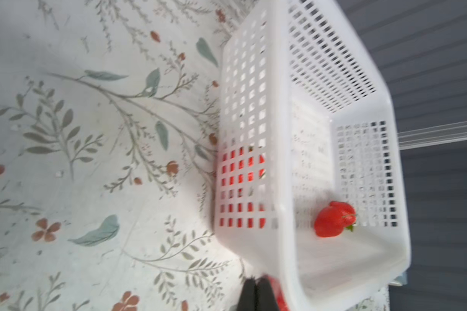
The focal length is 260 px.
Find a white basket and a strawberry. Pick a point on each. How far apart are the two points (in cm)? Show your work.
White basket: at (315, 154), depth: about 41.5 cm
Strawberry: at (328, 224), depth: about 35.9 cm
Offset in the image plane: about 9.0 cm
Depth offset = 41.5 - 35.9 = 5.6 cm
Total distance = sqrt(offset in the image plane^2 + depth offset^2) = sqrt(9.0^2 + 5.6^2) = 10.6 cm
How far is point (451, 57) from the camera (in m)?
0.537
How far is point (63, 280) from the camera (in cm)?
14.6
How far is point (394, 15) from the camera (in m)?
0.478
